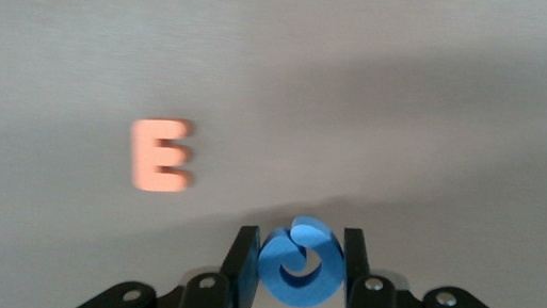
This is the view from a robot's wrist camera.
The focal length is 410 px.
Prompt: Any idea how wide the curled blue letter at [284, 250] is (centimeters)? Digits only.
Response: 3.1

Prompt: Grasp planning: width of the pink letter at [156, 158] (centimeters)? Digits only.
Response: 2.4

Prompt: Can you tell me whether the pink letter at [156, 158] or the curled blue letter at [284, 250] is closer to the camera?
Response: curled blue letter

